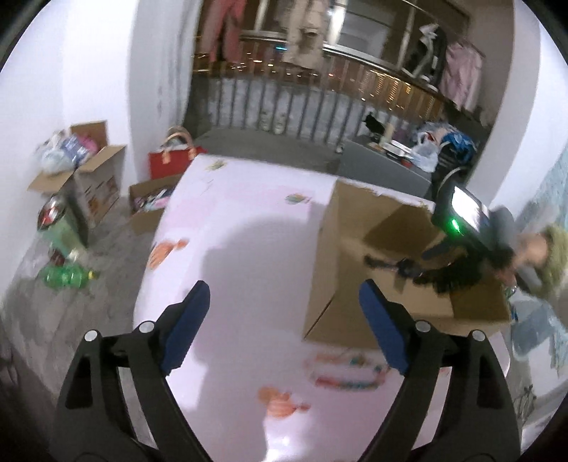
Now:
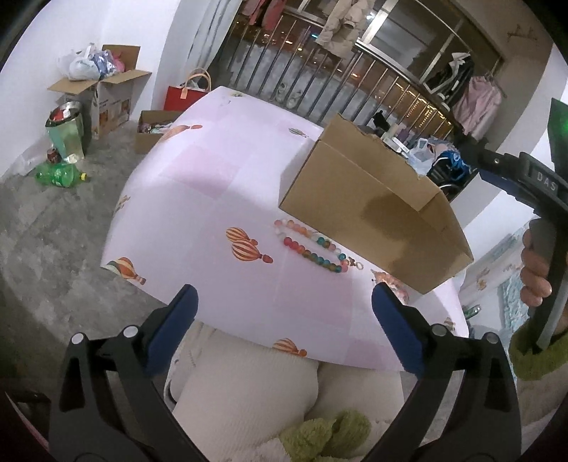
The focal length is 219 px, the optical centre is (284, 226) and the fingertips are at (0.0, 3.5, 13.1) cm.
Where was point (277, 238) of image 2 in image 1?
[310, 380]
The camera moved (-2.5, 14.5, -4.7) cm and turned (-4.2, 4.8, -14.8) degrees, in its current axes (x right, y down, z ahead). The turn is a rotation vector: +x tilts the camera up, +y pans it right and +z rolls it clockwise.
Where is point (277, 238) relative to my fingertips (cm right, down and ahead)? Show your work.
Same point in image 1: (310, 380)
Lens distortion: too large to triangulate
Depth ≈ 26.2 cm
Right of the camera = (x − centre x) × depth ÷ focal length = (277 − 284) × 26.2 ÷ 219 = -0.8 cm
Down from the camera = (y − centre y) × depth ÷ focal length = (238 − 226) × 26.2 ÷ 219 = 1.4 cm
Offset = (right, down, depth) − fingertips = (-0.8, 1.4, 26.2) − (0.0, 3.5, 13.1) = (-0.8, -2.1, 13.1) cm
Between the fingers? no
